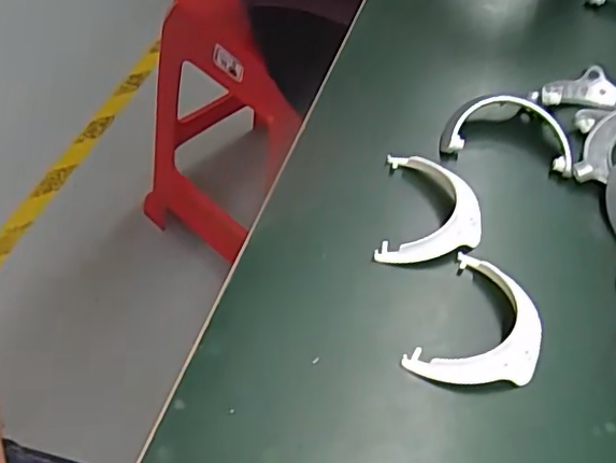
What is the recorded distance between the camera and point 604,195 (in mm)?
345

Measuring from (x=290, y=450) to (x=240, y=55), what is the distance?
2.276 ft

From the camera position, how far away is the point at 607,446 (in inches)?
10.46

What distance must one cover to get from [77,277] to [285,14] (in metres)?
0.781

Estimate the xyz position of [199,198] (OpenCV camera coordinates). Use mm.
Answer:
(-196, -59, 1152)

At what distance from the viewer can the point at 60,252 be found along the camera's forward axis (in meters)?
1.274

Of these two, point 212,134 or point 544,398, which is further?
point 212,134

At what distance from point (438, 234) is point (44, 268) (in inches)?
44.70

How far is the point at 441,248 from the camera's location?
0.308 metres

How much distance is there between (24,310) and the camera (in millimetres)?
1277

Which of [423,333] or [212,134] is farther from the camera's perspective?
[212,134]

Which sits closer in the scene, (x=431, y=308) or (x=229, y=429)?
(x=229, y=429)

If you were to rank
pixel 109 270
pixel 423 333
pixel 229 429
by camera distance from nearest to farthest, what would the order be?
pixel 229 429 < pixel 423 333 < pixel 109 270

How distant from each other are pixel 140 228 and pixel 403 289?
1.017m

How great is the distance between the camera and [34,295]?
1.278m

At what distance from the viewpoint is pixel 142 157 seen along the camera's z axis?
49.18 inches

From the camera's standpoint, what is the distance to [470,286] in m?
0.309

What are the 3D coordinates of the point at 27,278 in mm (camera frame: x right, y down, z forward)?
(-559, 93, 1269)

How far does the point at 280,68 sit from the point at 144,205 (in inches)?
18.96

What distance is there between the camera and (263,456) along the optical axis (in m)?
0.247

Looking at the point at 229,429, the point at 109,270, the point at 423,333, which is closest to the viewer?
the point at 229,429

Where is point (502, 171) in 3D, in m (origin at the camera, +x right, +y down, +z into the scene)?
(0.110, -0.034, 0.361)

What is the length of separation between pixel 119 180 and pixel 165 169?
0.176 metres
